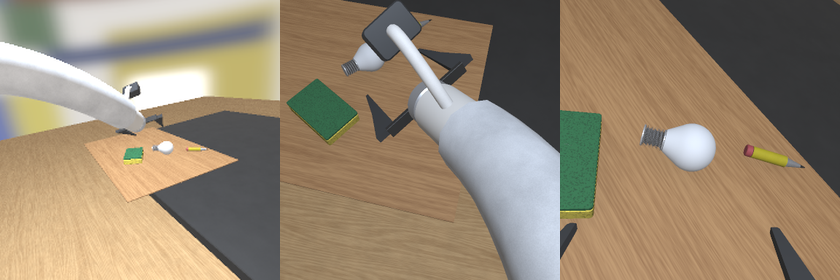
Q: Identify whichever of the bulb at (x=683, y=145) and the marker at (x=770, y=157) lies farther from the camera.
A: the marker
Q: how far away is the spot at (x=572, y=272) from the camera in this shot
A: 23.8 cm
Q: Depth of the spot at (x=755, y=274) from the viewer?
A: 28.4 cm
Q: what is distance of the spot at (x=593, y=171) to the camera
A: 26.9 cm
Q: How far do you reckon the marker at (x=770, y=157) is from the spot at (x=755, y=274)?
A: 14.7 cm
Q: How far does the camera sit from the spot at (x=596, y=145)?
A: 28.6 cm
